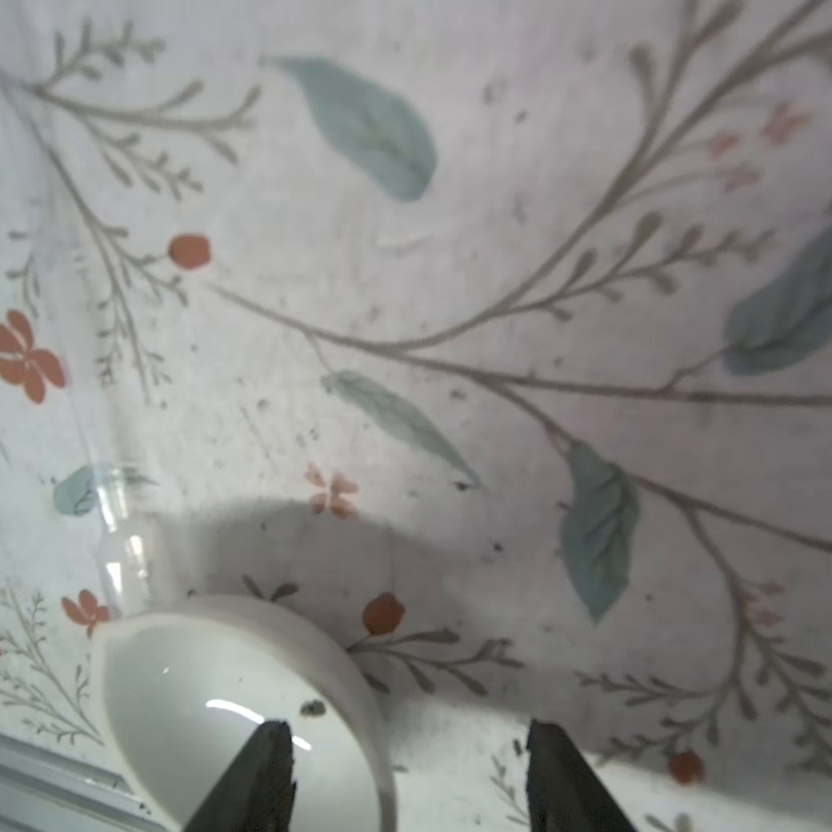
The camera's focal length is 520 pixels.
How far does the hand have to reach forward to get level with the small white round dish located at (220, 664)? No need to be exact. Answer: 0.02 m
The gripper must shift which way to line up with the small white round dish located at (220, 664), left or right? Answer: Left
